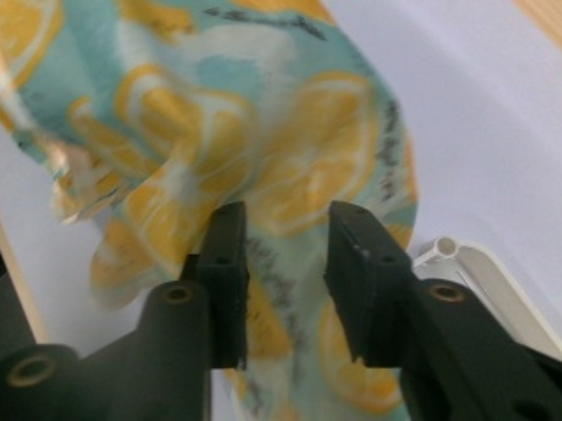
Quick one: the spot at (480,62) nearer the lens than the spot at (283,46)?
no
i need the depth for the spot at (37,253)
Roughly is fine.
It's 33 cm away.
For this image, determine the depth of the spot at (71,313). Roughly is fine.
It's roughly 32 cm from the lens.
Let me check the distance from the spot at (37,253) to the spot at (480,213). Roughly is fine.
About 38 cm, straight-line.
